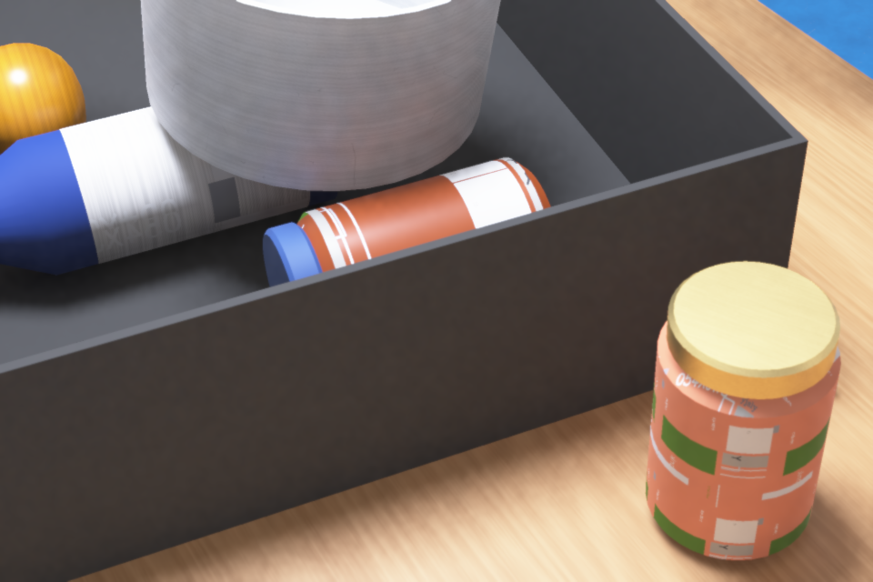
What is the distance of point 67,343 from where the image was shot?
71.1 centimetres

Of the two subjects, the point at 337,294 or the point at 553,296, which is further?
the point at 553,296

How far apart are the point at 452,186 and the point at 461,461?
124 millimetres

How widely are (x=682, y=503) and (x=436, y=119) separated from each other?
0.688ft

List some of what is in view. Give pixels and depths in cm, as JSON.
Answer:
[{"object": "jar", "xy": [741, 409], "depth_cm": 54.3}]

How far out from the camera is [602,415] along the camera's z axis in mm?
668

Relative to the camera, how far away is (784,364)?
534 millimetres

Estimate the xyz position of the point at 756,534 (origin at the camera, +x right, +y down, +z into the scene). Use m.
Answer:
(0.126, 0.096, 0.587)

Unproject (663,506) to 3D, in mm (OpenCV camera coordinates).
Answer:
(91, 87, 602)

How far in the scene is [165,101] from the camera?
27.10 inches

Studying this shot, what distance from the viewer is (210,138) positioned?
2.218 feet

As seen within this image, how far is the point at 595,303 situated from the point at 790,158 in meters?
0.10

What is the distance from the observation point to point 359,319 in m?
0.58

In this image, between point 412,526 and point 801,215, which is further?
point 801,215

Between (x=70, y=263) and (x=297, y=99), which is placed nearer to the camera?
(x=297, y=99)

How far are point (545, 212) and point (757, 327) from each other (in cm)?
9.5

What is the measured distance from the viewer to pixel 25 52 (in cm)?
77.9

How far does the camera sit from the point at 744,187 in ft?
2.02
